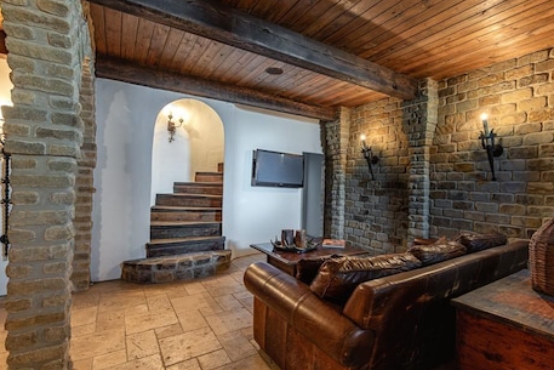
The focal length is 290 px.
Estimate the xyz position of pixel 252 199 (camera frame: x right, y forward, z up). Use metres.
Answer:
(-0.36, 5.07, -0.25)

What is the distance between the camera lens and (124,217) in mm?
3905

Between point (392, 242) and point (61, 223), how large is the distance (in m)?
3.65

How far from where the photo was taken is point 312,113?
4906mm

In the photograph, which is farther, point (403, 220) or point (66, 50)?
point (403, 220)

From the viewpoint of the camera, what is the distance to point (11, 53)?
1.72m

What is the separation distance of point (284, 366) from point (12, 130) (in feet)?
6.64

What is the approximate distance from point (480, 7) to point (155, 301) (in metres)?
3.85

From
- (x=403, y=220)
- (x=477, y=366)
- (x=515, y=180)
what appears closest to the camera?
(x=477, y=366)

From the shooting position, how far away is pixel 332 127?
5098 mm

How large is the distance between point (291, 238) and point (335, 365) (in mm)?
1892

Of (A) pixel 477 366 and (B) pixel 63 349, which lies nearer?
(A) pixel 477 366

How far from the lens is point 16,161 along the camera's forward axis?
69.3 inches

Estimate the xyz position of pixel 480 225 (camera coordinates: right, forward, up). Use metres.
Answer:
(2.25, 2.93, -0.44)

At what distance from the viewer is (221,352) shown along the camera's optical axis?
216 centimetres

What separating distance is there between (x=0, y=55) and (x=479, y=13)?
14.2ft

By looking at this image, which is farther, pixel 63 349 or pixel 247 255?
pixel 247 255

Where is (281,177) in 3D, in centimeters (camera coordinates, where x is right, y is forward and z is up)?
(14, 522, 12)

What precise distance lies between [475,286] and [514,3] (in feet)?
6.69

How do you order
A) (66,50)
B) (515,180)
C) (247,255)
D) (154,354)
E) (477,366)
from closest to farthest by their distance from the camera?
(477,366) → (66,50) → (154,354) → (515,180) → (247,255)

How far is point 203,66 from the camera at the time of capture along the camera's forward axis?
3653 mm

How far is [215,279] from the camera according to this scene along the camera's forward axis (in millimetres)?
3775

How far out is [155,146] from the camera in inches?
223
